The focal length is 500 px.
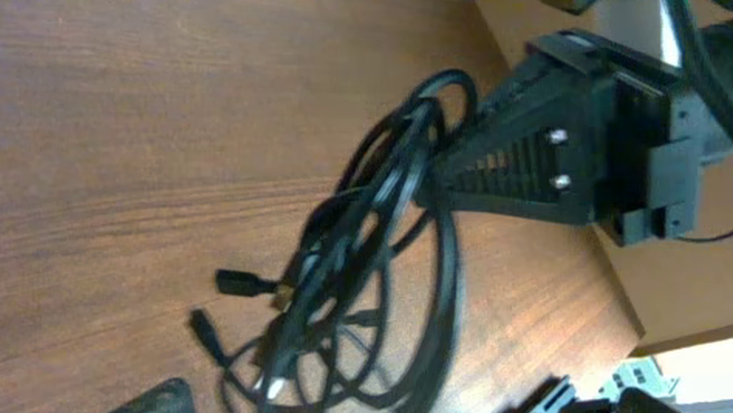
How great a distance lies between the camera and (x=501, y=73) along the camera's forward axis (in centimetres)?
100.7

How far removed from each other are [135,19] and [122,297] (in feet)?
0.943

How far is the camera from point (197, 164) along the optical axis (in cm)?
49.5

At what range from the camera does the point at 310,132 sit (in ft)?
1.981

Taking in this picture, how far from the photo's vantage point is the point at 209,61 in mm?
561

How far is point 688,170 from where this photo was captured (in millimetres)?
176

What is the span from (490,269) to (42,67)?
0.553 meters

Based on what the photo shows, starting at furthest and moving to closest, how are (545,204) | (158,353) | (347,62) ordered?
(347,62) → (158,353) → (545,204)

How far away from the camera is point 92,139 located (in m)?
0.445

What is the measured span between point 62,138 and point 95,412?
0.218 meters

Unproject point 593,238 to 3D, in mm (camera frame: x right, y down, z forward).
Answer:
(444, 63, 944)

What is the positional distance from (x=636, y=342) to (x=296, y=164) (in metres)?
0.724

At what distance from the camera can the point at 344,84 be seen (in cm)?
68.1

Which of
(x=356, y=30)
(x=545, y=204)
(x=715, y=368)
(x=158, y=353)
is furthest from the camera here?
(x=715, y=368)

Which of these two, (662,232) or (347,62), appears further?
(347,62)

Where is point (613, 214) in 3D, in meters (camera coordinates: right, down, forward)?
(0.100, 0.003, 0.194)

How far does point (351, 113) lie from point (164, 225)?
0.300 metres

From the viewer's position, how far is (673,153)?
0.569 feet

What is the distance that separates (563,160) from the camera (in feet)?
0.658

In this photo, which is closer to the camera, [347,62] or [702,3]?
[347,62]

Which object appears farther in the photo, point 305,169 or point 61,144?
point 305,169

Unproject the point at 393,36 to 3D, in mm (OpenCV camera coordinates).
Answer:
(45, -270, 812)

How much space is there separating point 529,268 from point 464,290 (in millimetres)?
172
